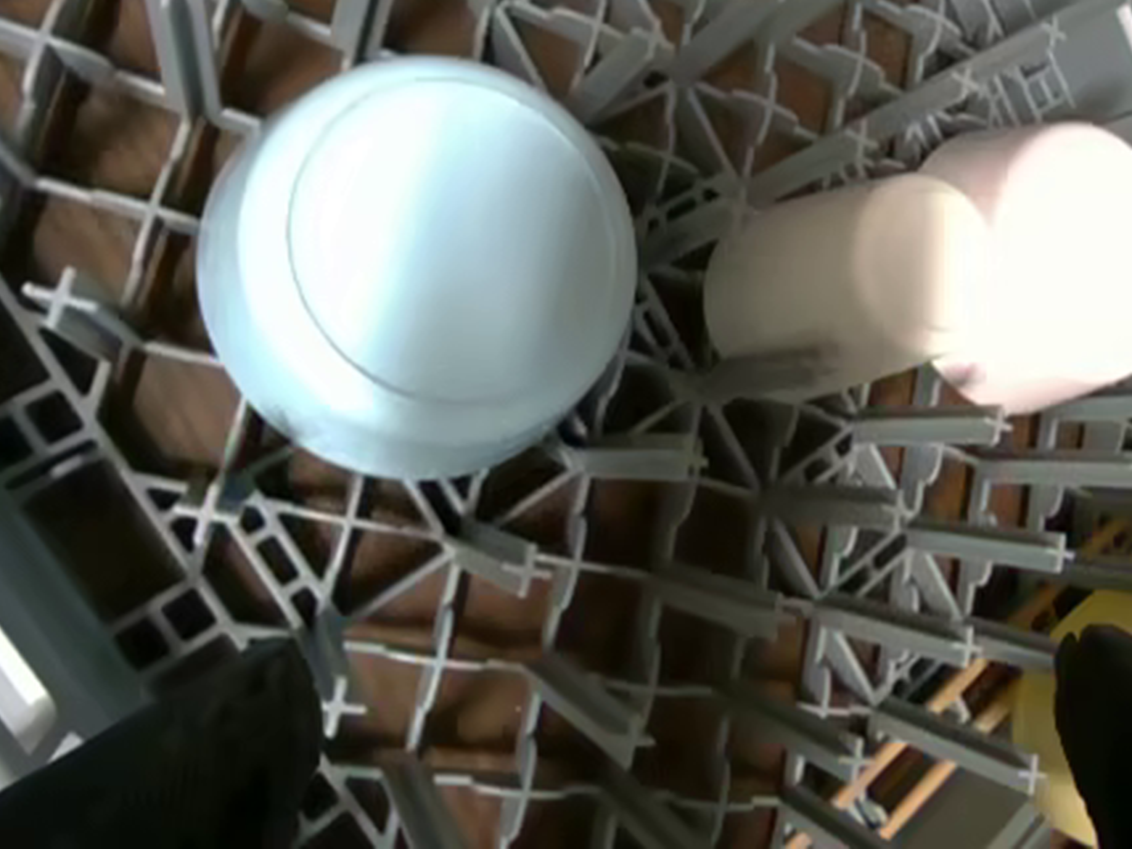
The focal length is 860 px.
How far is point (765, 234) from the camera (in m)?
0.300
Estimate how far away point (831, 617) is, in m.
0.336
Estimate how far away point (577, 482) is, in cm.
31.0
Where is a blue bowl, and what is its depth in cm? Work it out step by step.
Position in the image: (416, 265)
Edges: (269, 119), (565, 414)
Span in pixels = sqrt((565 - 269)**2 + (414 - 119)**2) = 418 px
Physical span ~ 10.0 cm
Depth = focal length * physical span / span in pixels = 860 * 10.0 / 418 = 20.6 cm
